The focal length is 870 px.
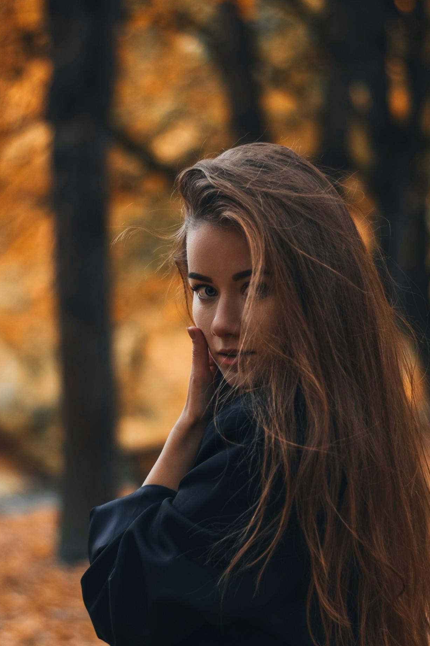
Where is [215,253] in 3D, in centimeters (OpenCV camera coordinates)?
(0, -13, 168)

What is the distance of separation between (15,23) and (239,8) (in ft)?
10.9

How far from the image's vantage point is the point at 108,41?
6615 millimetres

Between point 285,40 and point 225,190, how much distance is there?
10.4m

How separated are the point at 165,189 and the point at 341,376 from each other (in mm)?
9301

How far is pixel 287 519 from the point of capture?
1482 mm

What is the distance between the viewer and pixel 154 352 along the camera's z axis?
1352cm

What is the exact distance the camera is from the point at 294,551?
4.98 ft

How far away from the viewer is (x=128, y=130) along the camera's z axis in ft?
35.2

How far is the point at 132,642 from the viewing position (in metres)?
1.51

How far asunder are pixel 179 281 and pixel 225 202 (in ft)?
1.76

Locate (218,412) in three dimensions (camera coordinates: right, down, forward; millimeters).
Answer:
(7, 171, 1663)

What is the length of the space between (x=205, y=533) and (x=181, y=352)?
12192mm

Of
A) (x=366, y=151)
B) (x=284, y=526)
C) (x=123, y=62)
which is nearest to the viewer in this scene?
(x=284, y=526)

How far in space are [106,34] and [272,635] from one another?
5.81 metres

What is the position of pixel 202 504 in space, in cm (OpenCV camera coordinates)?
(-2, 31, 151)

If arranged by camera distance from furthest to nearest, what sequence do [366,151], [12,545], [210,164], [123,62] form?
[366,151] > [123,62] > [12,545] > [210,164]

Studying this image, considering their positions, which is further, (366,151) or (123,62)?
(366,151)

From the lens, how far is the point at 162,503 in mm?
1552

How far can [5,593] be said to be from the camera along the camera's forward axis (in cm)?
636

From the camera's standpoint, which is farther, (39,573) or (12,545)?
(12,545)

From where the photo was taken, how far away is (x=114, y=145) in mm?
10389

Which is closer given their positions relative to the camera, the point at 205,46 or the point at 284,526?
the point at 284,526
